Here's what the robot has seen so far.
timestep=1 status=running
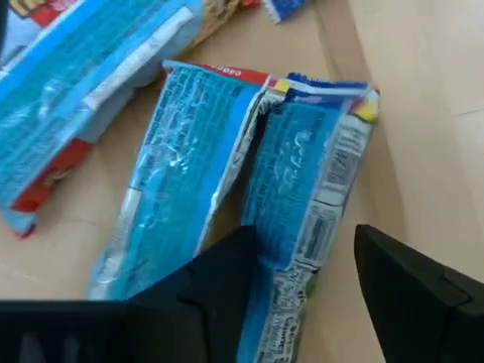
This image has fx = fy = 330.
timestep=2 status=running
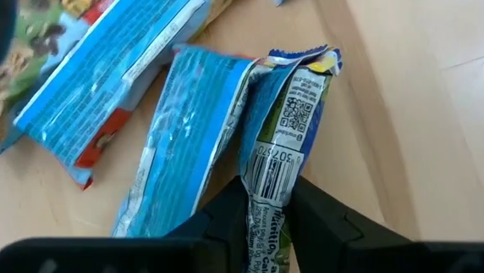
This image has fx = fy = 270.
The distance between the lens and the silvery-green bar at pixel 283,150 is 89 mm.
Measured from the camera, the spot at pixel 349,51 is 120 mm away.
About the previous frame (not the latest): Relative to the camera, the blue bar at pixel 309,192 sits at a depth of 92 mm.
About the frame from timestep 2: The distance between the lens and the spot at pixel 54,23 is 111 mm.
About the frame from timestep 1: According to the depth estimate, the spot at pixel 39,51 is 106 mm from the camera.
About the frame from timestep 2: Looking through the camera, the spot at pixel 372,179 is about 114 mm away.
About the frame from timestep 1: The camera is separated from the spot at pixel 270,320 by 96 mm.
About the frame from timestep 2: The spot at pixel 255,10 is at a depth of 124 mm.
